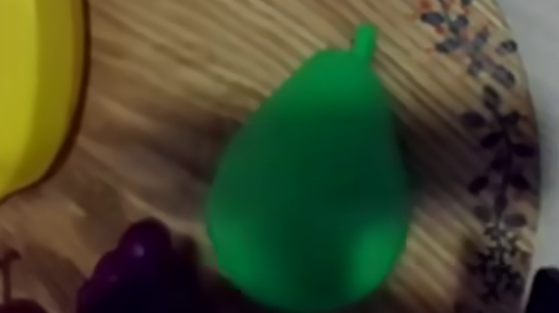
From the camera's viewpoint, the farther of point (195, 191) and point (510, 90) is point (195, 191).
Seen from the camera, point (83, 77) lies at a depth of 23.6cm.
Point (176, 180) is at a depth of 23.2cm.
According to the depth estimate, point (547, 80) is 21.0cm from the camera.
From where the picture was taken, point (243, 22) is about 22.3cm away.
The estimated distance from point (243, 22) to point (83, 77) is 7.4cm.
